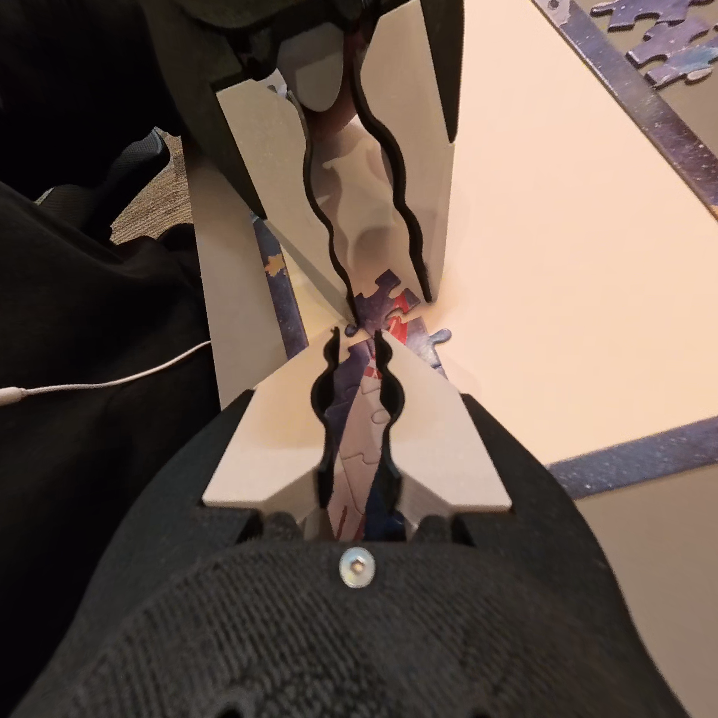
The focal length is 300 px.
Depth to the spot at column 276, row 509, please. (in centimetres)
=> Approximately 6.4 centimetres
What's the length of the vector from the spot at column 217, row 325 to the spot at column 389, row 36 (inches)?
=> Approximately 6.3 inches
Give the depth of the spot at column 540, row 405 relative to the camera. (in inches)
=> Approximately 5.1 inches
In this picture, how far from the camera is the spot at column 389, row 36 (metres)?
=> Approximately 0.097 metres
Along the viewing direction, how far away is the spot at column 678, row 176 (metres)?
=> Approximately 0.133 metres
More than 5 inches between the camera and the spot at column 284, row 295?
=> Yes
